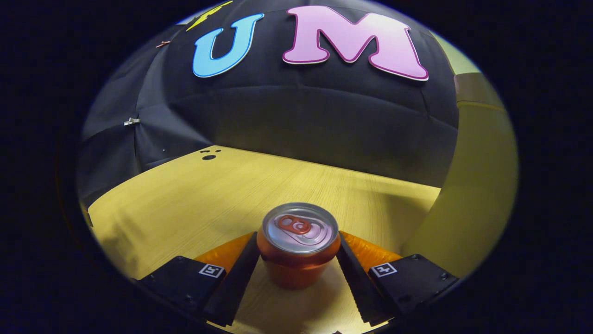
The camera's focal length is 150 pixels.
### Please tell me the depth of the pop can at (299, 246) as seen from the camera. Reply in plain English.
8.6 cm or so.

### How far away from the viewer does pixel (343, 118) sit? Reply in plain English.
It's about 34.7 cm away.

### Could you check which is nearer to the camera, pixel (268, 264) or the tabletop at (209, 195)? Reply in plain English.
Pixel (268, 264) is in front.

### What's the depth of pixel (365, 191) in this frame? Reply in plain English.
It's roughly 34.7 cm from the lens.

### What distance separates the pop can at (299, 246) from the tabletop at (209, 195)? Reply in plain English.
They're about 28.9 cm apart.

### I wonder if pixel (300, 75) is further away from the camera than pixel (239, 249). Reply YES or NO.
YES

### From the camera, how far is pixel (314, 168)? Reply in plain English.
Roughly 47.0 cm from the viewpoint.

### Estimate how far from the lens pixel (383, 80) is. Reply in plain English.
23.4 cm or so.

